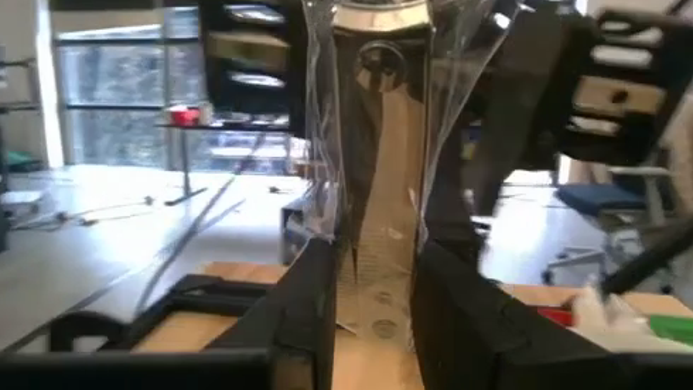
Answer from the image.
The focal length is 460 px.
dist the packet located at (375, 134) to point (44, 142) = 5.74 metres
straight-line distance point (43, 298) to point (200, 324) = 2.54 metres
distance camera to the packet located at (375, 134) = 0.10 metres
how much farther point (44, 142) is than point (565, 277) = 1.98 metres
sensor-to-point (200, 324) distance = 0.61 metres
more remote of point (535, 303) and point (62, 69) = point (62, 69)
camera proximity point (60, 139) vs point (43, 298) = point (43, 298)
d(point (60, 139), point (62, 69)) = 0.76 metres
